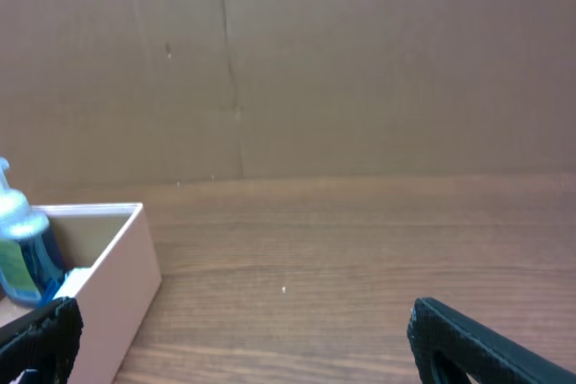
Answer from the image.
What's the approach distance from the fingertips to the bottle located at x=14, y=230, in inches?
The bottle located at x=14, y=230: 8.5 inches.
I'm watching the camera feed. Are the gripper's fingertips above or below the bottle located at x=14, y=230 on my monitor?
The gripper's fingertips appear below the bottle located at x=14, y=230 in the photo.
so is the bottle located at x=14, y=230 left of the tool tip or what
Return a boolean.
True
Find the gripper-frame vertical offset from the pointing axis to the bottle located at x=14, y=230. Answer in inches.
Move the gripper 4.1 inches down.
